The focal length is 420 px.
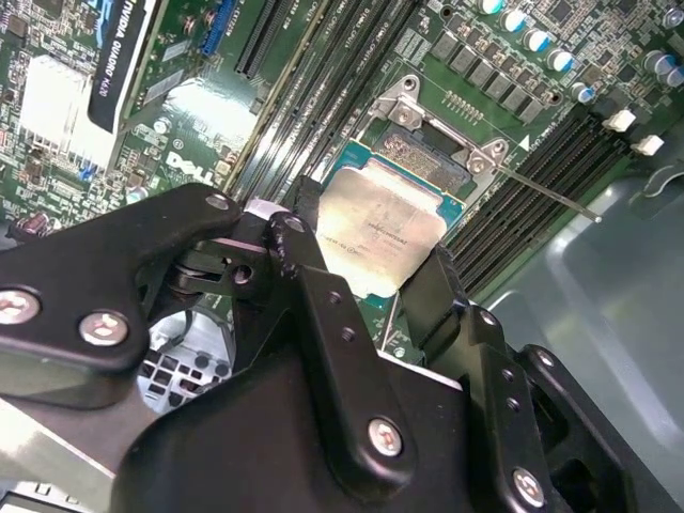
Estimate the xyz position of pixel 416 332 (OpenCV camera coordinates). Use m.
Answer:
(0.024, 0.025, 0.136)

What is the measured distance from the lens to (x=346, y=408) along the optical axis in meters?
0.06

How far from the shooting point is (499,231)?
0.24 metres

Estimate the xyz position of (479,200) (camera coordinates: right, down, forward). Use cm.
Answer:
(7.6, -3.0, 23.1)

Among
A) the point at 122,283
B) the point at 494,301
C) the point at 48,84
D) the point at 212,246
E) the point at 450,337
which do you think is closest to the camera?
the point at 122,283

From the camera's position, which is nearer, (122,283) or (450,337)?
(122,283)

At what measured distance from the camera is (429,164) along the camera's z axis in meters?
0.22

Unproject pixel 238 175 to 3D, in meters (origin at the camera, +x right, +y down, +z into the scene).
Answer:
(-0.055, -0.042, 0.227)

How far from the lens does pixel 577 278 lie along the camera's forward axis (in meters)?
0.22

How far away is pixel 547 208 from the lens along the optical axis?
23.2 cm

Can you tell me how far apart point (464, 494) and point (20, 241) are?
284 millimetres

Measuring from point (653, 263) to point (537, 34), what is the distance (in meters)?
0.11

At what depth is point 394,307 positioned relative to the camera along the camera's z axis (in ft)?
0.86

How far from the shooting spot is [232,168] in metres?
0.23

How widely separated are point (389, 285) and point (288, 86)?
11.1 centimetres

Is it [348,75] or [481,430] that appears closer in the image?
[481,430]

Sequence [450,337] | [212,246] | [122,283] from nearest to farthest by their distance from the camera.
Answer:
[122,283] < [212,246] < [450,337]

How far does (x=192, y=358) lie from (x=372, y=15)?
0.882ft

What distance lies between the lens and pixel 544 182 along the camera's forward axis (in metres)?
0.22

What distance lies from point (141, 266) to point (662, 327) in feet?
0.64

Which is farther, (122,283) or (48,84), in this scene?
(48,84)

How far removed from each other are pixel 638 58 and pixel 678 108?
0.04 meters

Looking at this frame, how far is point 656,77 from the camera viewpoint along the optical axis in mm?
194
